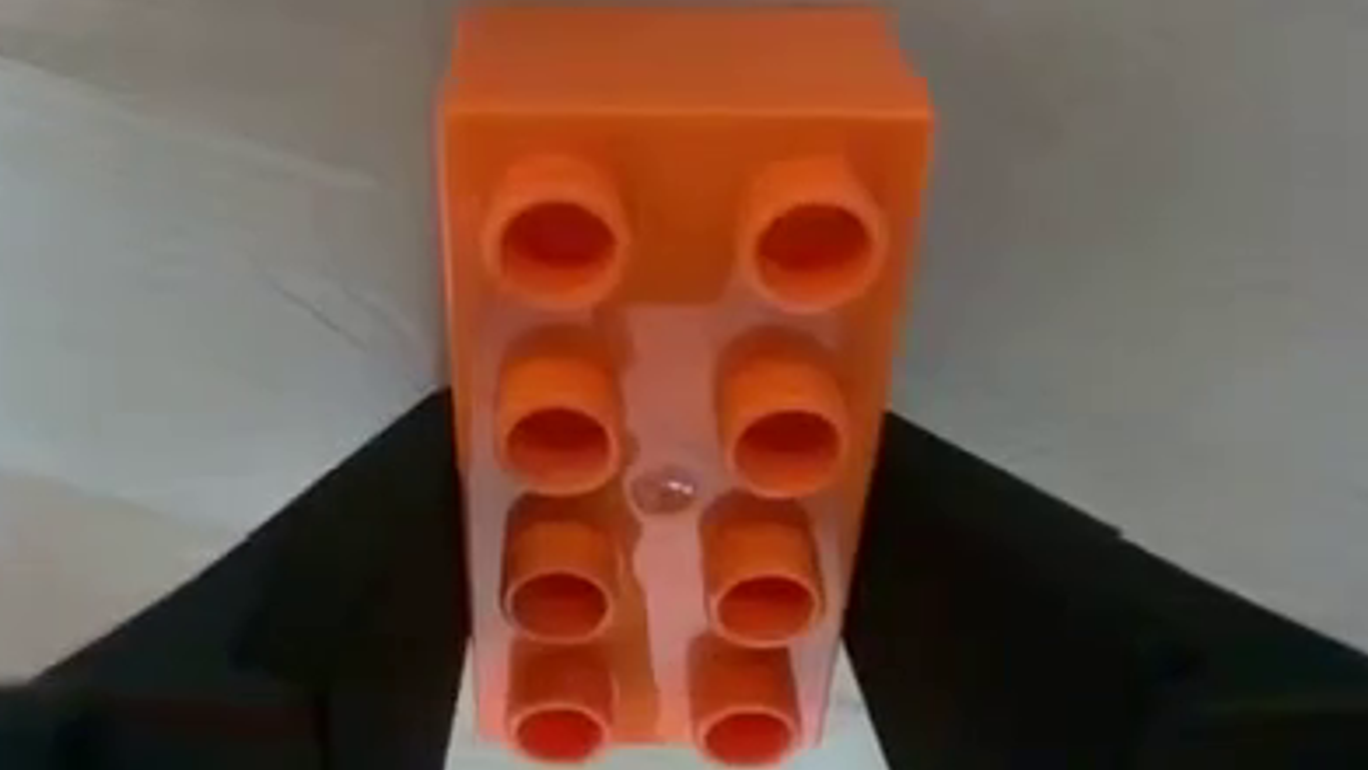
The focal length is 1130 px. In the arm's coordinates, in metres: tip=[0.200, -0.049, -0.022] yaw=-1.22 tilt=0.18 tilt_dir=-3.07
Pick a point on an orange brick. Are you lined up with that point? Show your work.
Orange brick: pixel (677, 362)
Going straight down, the gripper lands at: (669, 447)
Error right in the image ≈ -0.001 m
Error up in the image ≈ 0.024 m
Image right, in the arm's axes = (cos(yaw), sin(yaw)) = (cos(-1.22), sin(-1.22)) = (0.344, -0.939)
Image up, in the arm's axes = (-sin(yaw), cos(yaw)) = (0.939, 0.344)
Move = error right * image right + error up * image up = -0.001 * (0.344, -0.939) + 0.024 * (0.939, 0.344) = (0.022, 0.009) m
New position = tip + move = (0.200, -0.049) + (0.022, 0.009) = (0.222, -0.040) m
Length of the move = sqrt(0.022^2 + 0.009^2) = 0.024 m
Lined up (within 0.02 m)? 0.024 >= 0.02, so no
